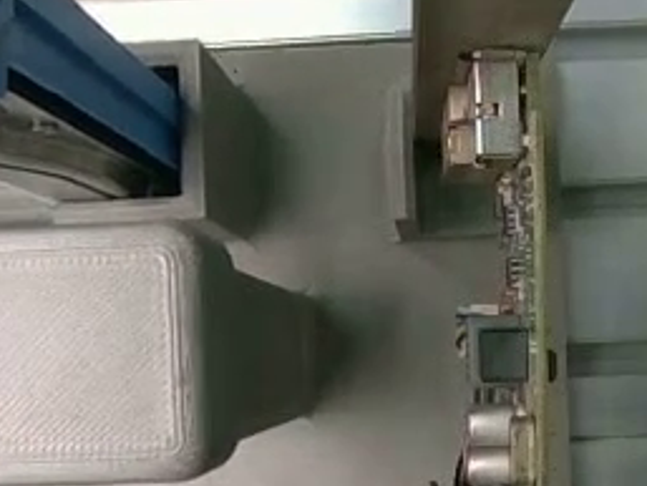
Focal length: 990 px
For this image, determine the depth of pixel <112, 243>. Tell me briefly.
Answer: The estimated depth of pixel <112, 243> from the camera is 111 mm.
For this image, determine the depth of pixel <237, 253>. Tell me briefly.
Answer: The estimated depth of pixel <237, 253> from the camera is 254 mm.
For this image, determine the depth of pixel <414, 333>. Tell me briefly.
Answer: The estimated depth of pixel <414, 333> from the camera is 246 mm.
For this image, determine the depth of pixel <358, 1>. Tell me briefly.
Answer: The estimated depth of pixel <358, 1> from the camera is 262 mm.
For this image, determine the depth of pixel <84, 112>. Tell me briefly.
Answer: The estimated depth of pixel <84, 112> from the camera is 171 mm.
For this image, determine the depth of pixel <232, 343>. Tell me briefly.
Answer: The estimated depth of pixel <232, 343> from the camera is 126 mm.
